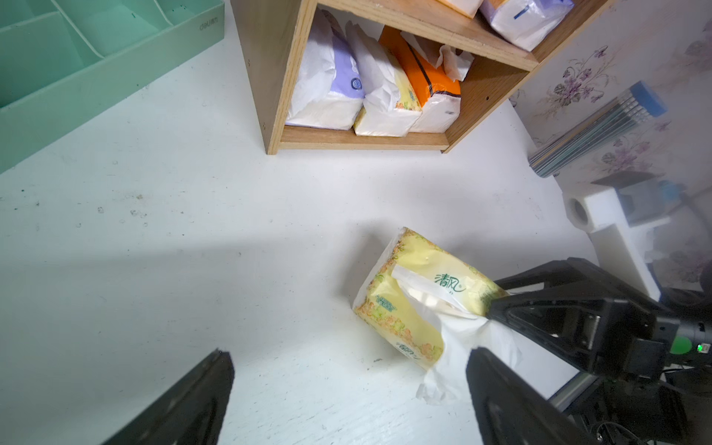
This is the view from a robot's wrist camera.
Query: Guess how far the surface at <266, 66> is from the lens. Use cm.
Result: The surface at <266, 66> sits about 25.6 centimeters away.
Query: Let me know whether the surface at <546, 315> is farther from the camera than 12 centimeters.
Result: yes
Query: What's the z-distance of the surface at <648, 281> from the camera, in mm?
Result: Roughly 178 millimeters.
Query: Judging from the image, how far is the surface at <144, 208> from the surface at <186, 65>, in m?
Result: roughly 0.183 meters
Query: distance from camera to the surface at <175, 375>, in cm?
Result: Maybe 19.1 centimeters.
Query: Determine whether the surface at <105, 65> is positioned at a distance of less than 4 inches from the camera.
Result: no
